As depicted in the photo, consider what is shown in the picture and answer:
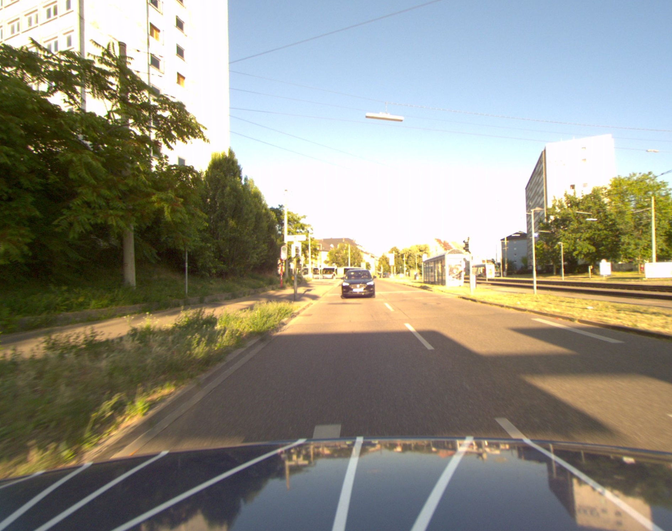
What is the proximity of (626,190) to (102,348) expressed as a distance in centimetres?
7702

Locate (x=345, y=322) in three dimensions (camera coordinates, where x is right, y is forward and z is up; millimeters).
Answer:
(359, 10616, -1874)

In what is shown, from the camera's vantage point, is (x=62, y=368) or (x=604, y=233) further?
(x=604, y=233)

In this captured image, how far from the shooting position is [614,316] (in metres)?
9.28

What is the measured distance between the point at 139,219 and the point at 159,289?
3.96 metres

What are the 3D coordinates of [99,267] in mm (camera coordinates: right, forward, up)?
(-9205, 13536, -102)

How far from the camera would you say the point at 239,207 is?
21.3m

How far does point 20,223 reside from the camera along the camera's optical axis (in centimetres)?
837

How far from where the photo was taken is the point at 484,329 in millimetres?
8359

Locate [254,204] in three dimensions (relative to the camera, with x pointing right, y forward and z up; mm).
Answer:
(-5798, 24497, 4460)

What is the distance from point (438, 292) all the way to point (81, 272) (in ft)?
58.9

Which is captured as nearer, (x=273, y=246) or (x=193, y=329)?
(x=193, y=329)

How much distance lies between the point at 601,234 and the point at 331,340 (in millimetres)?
60549

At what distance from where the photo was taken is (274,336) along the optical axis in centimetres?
861

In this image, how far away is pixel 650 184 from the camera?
55.0 meters

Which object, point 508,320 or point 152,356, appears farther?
point 508,320

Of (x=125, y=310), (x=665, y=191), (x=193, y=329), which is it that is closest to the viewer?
(x=193, y=329)

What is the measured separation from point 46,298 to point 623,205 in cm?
7806

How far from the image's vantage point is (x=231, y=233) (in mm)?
21370

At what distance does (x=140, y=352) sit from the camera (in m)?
6.10

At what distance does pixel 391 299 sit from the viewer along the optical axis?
17737 millimetres

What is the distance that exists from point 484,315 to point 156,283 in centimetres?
1400

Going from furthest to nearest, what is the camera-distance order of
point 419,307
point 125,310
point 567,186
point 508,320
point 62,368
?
point 567,186, point 419,307, point 125,310, point 508,320, point 62,368
